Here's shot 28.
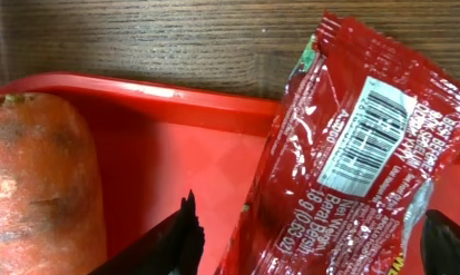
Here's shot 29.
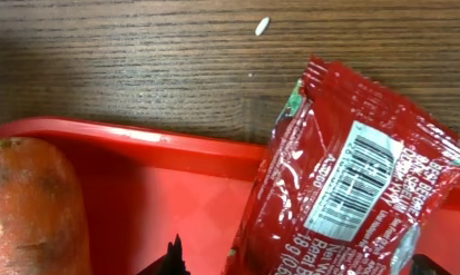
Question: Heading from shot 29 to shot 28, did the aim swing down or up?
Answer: Down.

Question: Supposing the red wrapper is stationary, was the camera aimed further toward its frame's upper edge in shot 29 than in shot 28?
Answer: Yes.

